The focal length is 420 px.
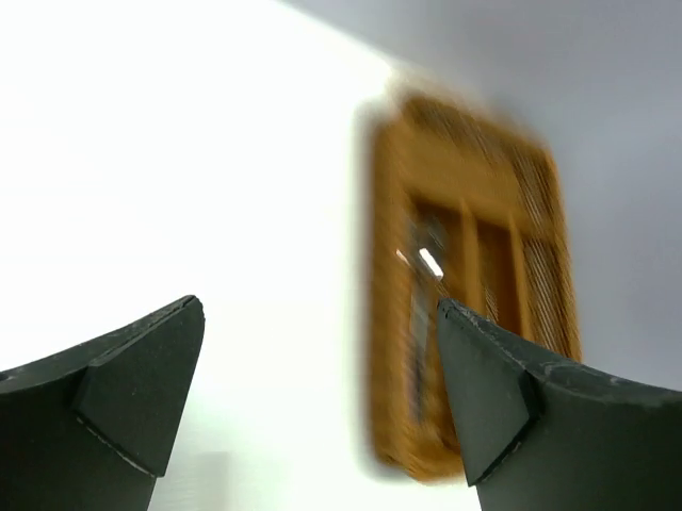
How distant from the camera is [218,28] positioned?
15.77 inches

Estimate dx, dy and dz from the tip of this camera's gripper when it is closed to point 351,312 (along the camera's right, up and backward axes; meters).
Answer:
(0.024, -0.036, -0.272)

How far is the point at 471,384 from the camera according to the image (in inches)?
4.32

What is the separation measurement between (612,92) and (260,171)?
529mm

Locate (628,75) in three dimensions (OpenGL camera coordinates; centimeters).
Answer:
(39.6, 24.7, -55.4)

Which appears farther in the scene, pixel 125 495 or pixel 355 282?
pixel 355 282

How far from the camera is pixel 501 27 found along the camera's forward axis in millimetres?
483

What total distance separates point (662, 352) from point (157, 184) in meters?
0.642

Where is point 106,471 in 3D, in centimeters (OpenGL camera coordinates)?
(-4.8, -4.5, -8.7)

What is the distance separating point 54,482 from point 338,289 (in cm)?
34.9

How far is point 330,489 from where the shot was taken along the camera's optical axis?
0.372m

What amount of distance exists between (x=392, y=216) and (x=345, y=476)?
9.76 inches

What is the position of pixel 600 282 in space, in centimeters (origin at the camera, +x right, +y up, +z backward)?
(40.3, -3.5, -62.4)

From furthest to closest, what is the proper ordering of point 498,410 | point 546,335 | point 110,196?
point 546,335, point 110,196, point 498,410

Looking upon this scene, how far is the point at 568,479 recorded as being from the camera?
6.7cm

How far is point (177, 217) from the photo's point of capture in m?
0.346

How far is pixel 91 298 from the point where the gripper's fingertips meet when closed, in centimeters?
22.9

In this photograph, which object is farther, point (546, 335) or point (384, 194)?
point (546, 335)

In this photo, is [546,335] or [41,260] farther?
[546,335]

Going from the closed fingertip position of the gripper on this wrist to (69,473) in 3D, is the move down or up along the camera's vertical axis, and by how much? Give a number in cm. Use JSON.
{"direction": "down", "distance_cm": 2.3}

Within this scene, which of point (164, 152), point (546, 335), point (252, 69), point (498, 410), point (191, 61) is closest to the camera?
point (498, 410)

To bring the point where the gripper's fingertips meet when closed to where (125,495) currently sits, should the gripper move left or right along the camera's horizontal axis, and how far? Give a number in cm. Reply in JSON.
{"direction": "left", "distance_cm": 4.3}

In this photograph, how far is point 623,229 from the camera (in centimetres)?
61.1

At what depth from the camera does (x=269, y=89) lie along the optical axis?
1.374 ft

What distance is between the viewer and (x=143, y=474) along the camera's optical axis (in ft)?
0.339

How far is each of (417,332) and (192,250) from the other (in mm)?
243

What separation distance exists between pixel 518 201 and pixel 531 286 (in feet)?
0.390
